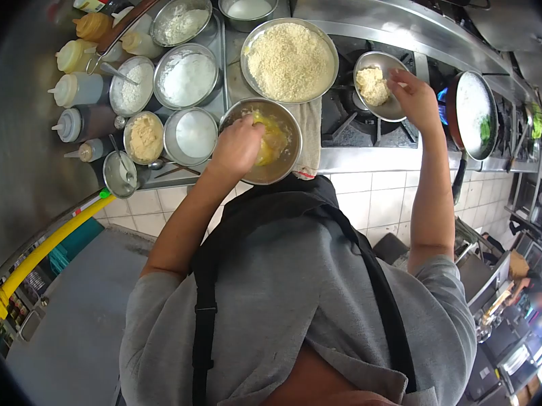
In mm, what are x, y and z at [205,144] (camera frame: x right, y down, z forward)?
(-147, -130, 436)

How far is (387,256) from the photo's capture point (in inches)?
56.08

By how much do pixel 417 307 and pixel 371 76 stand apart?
49.1 cm

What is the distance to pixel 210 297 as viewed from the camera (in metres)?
0.190

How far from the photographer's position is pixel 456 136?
1.249 feet

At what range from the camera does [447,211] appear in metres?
0.262

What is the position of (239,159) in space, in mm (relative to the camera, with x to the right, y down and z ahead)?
(-55, -75, 351)

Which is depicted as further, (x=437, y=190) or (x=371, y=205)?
(x=371, y=205)

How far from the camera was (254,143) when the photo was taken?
1.167 ft

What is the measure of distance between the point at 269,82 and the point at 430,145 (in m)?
0.338

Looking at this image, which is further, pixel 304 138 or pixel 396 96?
pixel 304 138

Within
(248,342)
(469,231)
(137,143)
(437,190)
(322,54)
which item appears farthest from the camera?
(469,231)

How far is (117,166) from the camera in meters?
0.449

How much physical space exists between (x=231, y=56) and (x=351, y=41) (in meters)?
0.296

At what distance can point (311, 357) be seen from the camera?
14.2 cm

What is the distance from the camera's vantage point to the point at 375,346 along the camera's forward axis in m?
0.126

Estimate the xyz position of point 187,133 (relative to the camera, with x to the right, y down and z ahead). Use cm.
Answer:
(-19.0, -15.7, 42.9)

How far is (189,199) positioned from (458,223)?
1644 millimetres

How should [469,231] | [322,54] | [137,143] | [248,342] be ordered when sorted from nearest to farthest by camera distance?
1. [248,342]
2. [322,54]
3. [137,143]
4. [469,231]

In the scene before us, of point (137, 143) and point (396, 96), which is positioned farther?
point (137, 143)

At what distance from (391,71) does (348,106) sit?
195 mm

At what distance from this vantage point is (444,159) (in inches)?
10.25

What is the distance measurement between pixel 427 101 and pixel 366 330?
356 millimetres
